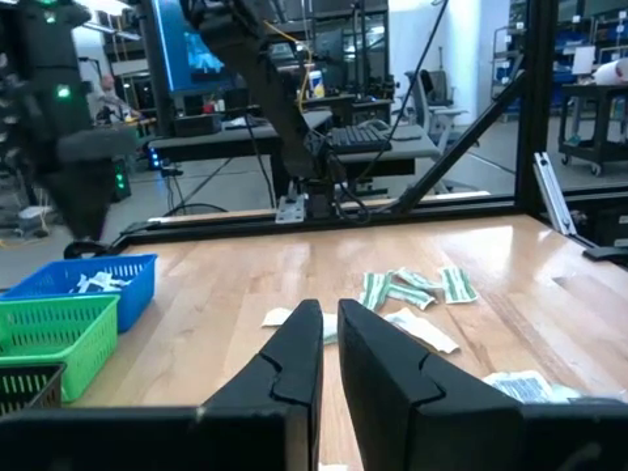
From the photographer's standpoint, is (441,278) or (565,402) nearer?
(565,402)

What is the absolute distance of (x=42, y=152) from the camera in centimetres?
33.7

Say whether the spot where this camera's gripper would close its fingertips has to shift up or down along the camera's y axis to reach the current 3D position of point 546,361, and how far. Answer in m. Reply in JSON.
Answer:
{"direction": "down", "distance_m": 0.089}

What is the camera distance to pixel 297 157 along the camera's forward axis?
71.0 centimetres

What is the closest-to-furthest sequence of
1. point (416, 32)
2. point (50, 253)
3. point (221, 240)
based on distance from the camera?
point (221, 240), point (50, 253), point (416, 32)

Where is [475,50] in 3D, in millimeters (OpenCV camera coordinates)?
(1334, -1537, 3607)

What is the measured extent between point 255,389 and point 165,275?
60.2 cm

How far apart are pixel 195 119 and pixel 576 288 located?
3.335 feet

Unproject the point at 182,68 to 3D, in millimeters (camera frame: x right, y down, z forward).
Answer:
(-361, -456, 1138)

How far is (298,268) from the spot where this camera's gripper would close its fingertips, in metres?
0.503

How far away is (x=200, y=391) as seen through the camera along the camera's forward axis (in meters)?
0.366

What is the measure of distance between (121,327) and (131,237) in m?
0.359

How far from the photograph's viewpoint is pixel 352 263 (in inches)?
24.13

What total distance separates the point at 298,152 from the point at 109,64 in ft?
11.357

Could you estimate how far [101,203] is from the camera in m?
0.377

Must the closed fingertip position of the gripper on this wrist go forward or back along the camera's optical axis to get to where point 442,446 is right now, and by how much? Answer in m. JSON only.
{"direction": "back", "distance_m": 0.060}

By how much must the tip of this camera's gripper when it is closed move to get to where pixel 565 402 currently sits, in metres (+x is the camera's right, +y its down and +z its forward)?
(0.186, 0.106, 0.218)

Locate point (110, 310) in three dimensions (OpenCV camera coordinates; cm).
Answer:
(-20.5, 7.6, 41.2)

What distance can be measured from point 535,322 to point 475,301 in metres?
0.065

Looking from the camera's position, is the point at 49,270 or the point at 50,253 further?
the point at 50,253

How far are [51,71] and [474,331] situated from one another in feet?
1.494

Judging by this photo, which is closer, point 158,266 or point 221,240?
point 158,266

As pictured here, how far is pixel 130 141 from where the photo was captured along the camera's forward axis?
34.3 centimetres

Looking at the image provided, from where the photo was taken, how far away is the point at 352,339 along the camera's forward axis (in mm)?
87

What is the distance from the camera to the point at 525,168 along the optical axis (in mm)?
732

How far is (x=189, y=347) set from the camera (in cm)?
43.6

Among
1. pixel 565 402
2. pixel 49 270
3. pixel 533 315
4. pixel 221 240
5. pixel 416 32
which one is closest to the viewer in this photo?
pixel 565 402
